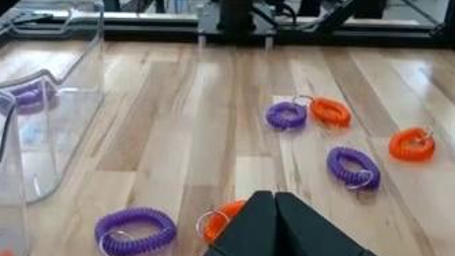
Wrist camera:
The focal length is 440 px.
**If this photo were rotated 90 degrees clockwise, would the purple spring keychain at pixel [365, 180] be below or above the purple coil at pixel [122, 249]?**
Below

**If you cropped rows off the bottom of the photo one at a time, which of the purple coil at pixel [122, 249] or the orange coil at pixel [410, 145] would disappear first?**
The purple coil

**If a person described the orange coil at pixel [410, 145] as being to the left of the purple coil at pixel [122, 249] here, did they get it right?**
No

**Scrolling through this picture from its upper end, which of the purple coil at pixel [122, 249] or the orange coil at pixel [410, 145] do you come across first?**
The orange coil

